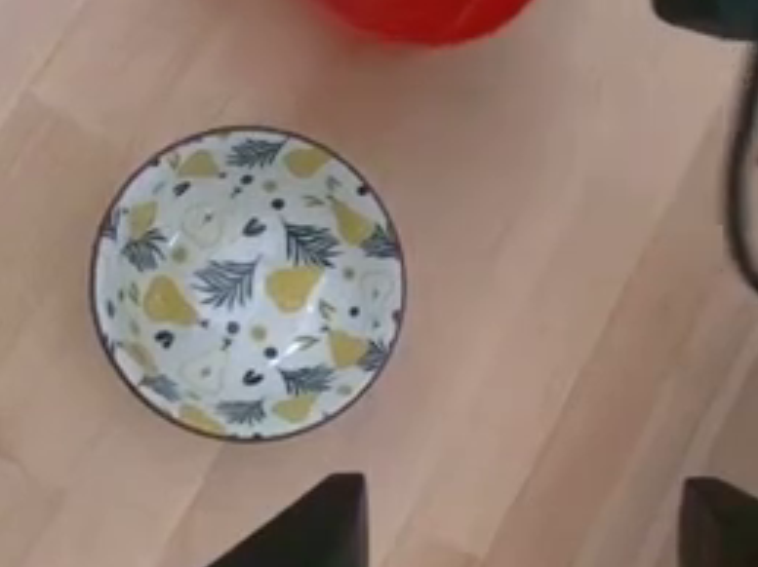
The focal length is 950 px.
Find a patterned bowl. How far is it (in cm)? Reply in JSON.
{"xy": [250, 255], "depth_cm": 40.5}
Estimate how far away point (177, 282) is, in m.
0.391
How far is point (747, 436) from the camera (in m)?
0.530
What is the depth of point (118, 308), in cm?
35.9
